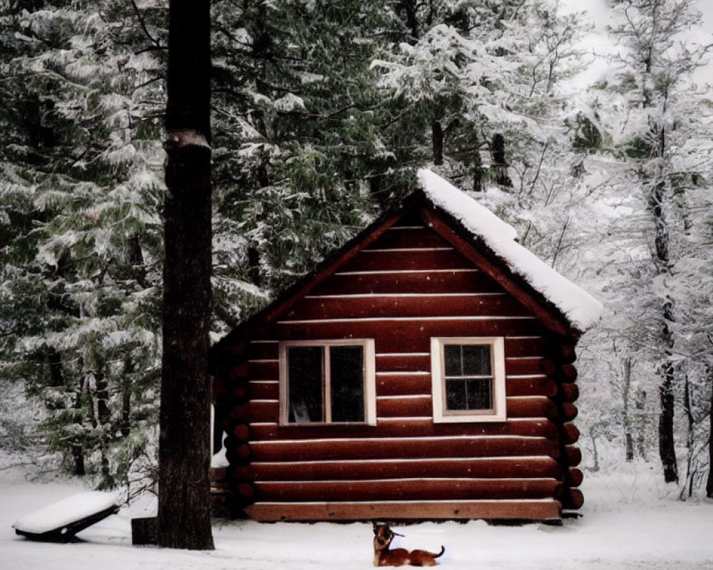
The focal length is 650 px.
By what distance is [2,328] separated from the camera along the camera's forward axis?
16703 mm

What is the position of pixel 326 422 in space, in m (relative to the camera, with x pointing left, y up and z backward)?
(0.48, -2.24, -10.52)

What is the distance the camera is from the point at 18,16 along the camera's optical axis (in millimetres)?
16031

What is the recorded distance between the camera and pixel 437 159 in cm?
1680

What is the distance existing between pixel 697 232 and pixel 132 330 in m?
12.0

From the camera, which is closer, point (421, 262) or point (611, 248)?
point (421, 262)

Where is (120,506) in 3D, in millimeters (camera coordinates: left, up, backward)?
(3070, -2876, -8414)

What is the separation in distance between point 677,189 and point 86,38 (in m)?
13.1

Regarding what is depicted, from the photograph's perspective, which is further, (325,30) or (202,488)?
(325,30)

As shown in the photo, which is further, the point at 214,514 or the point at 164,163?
the point at 214,514

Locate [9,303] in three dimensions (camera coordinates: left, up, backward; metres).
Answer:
(8.50, -0.45, -15.88)

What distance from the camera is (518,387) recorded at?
1048cm

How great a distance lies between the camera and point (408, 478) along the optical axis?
408 inches

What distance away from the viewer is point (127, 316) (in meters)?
12.3

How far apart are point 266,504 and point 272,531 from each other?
665 mm

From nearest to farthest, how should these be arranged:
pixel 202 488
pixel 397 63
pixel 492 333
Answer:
pixel 202 488 → pixel 492 333 → pixel 397 63

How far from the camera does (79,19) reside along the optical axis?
1291 cm

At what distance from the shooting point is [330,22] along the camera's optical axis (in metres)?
14.2

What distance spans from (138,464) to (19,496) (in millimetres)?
4887

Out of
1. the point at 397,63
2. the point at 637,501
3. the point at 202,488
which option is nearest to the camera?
the point at 202,488

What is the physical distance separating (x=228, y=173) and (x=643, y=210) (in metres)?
9.82

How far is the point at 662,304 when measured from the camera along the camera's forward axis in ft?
47.3

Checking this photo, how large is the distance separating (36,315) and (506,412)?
11870 millimetres
